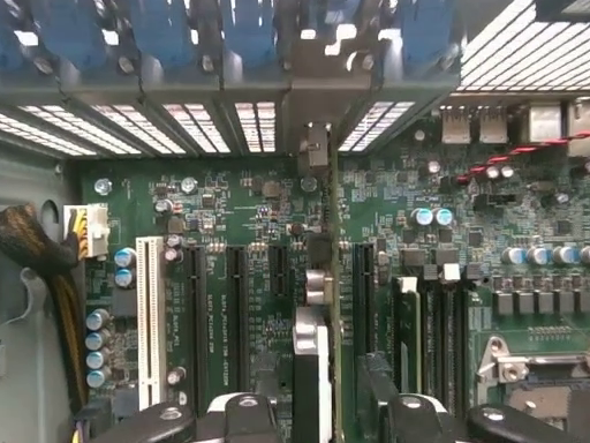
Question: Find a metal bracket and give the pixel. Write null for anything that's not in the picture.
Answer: (317, 120)

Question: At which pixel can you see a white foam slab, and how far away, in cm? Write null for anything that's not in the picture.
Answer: null

